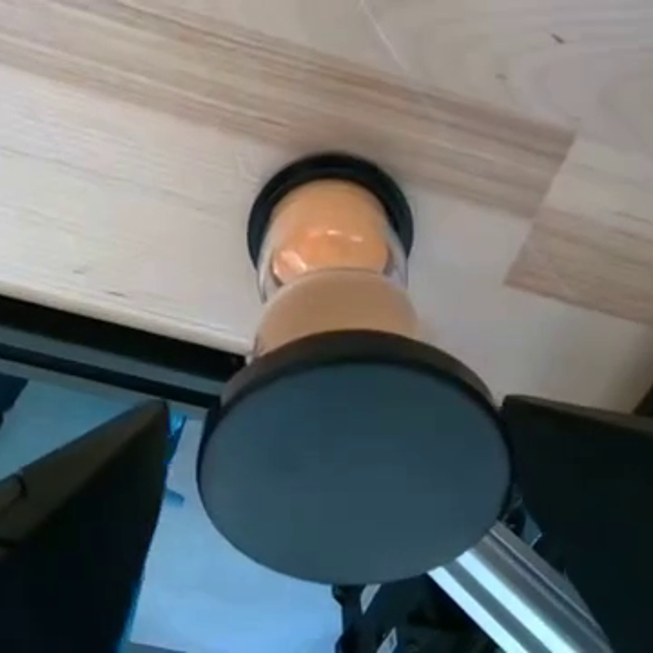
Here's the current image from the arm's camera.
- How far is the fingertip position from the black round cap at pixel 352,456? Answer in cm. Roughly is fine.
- 3 centimetres
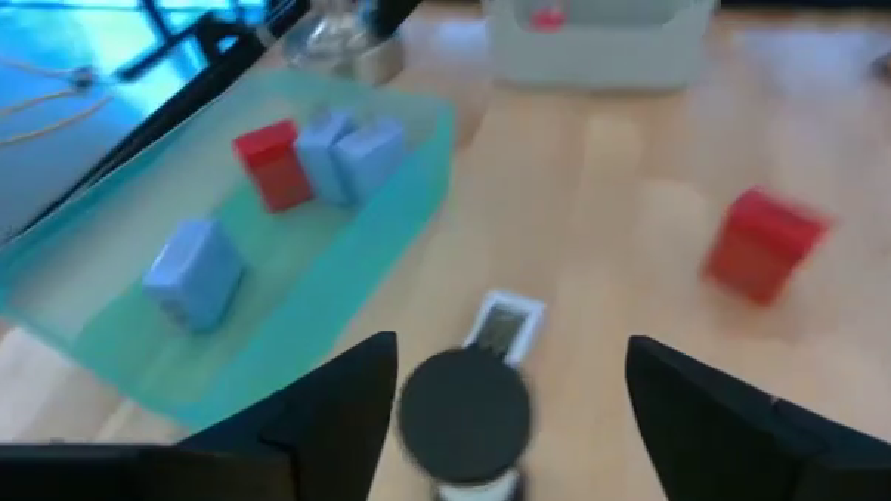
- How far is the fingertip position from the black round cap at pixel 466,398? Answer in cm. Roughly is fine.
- 6 centimetres
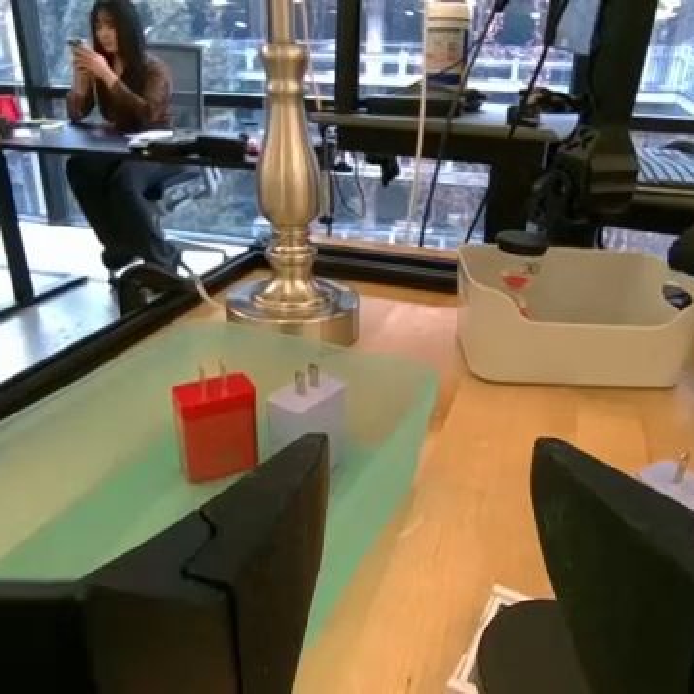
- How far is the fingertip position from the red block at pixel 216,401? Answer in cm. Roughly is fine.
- 28 centimetres
